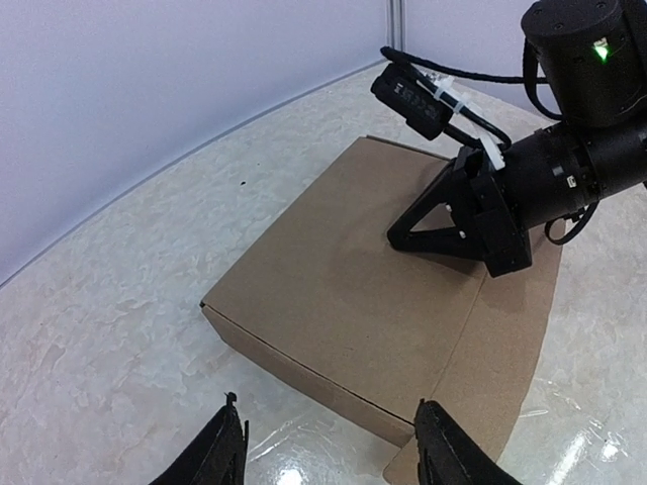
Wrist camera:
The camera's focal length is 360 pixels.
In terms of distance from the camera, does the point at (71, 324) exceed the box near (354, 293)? Yep.
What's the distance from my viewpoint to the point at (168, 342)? 31.0 cm.
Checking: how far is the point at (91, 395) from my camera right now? 27.4 cm.
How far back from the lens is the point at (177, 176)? 48.8 cm.
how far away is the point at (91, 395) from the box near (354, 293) 27.3 cm.
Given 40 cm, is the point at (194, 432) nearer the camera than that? Yep.
